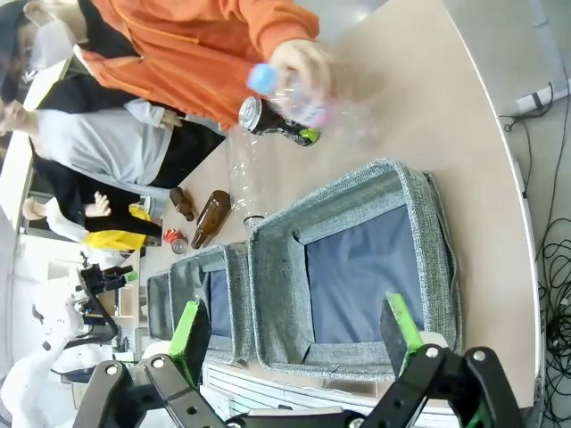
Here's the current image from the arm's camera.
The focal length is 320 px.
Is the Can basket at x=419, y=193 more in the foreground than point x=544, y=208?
Yes
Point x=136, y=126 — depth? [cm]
Approximately 109.8cm
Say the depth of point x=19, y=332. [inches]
Approximately 144.3in
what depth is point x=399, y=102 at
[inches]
Approximately 16.1in
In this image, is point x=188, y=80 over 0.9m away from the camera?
No
